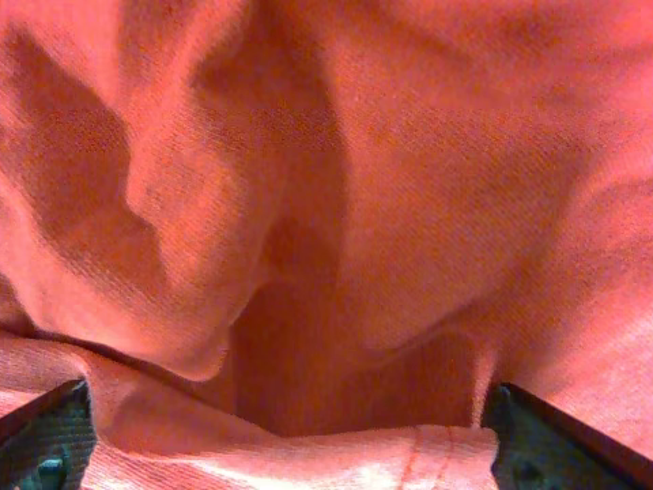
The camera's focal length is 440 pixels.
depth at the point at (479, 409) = 9.9 centimetres
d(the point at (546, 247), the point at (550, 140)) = 2.1 centimetres
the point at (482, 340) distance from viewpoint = 9.6 centimetres
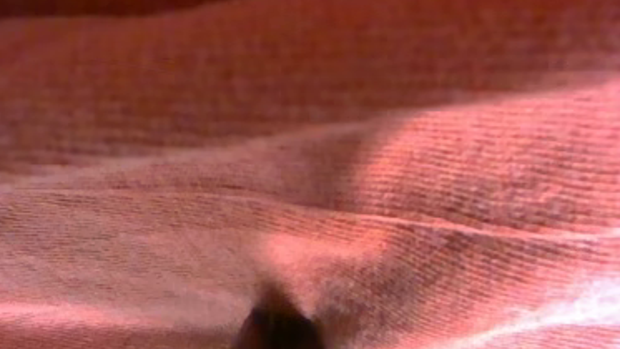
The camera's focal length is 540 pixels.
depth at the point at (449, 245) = 6.9 centimetres
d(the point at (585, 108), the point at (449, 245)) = 2.3 centimetres
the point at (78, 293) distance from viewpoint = 9.8 centimetres
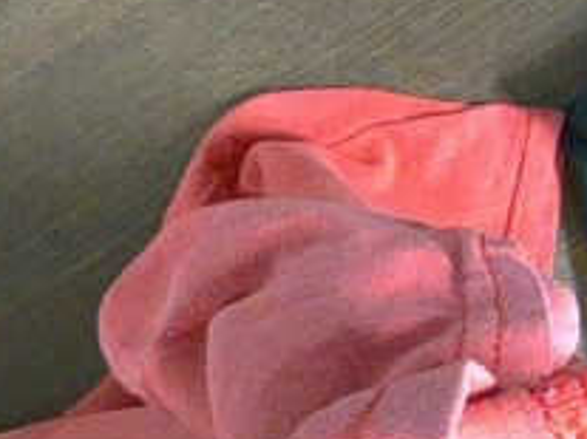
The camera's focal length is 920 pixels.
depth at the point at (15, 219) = 44.0 centimetres
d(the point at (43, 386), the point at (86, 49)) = 15.8 centimetres
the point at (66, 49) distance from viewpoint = 44.6 centimetres
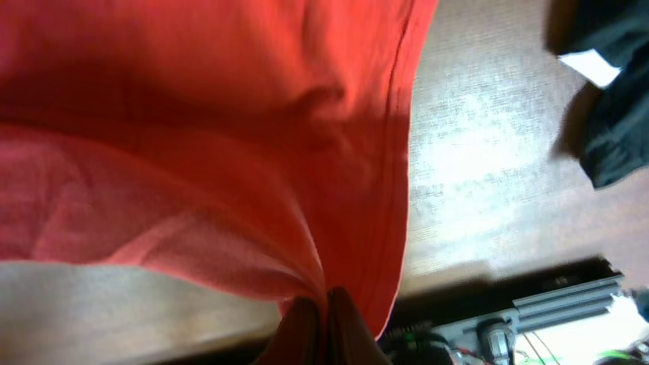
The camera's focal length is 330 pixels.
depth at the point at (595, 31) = 17.3 centimetres
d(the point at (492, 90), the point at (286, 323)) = 20.3 centimetres
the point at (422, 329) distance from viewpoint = 29.4 centimetres
